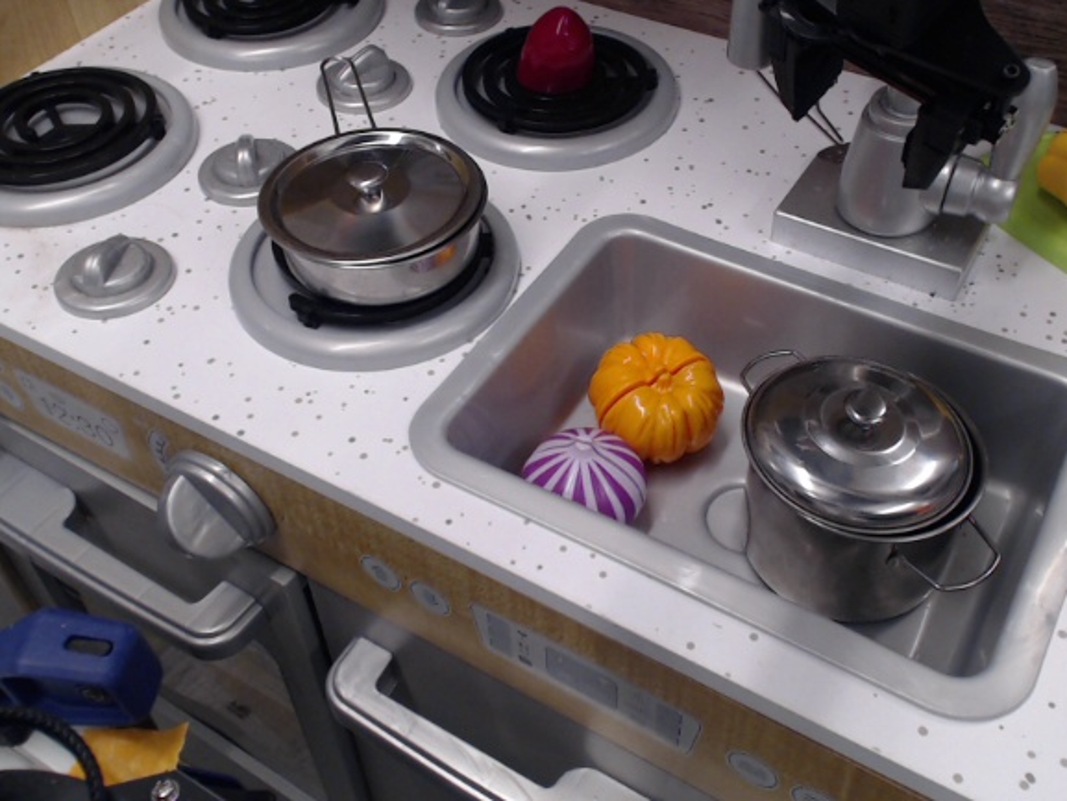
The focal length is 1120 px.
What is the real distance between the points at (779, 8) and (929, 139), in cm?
7.1
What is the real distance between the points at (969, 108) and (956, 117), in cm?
0.5
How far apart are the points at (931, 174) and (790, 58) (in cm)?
6.6
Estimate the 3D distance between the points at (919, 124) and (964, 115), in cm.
1.7
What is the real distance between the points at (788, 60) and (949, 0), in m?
0.062
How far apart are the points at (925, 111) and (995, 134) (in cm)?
2.4
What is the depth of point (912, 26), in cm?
35.8
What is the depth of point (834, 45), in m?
0.401
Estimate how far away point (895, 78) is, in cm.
39.0
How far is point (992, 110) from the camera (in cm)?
37.0
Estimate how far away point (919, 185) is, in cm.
41.2
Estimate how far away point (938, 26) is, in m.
0.369
